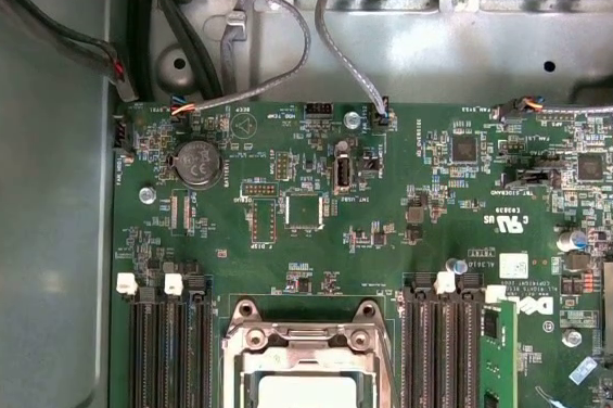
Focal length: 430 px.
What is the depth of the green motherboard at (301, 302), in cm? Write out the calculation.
Real size ~ 22.5 cm
Opposite edges: (112, 301), (604, 305)
Size in pixels = sqrt((604 - 112)**2 + (305 - 301)**2) = 492 px
Depth = focal length * real size / size in pixels = 430 * 22.5 / 492 = 19.7 cm
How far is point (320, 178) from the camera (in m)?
0.198
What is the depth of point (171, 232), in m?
0.199
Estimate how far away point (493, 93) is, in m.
0.212
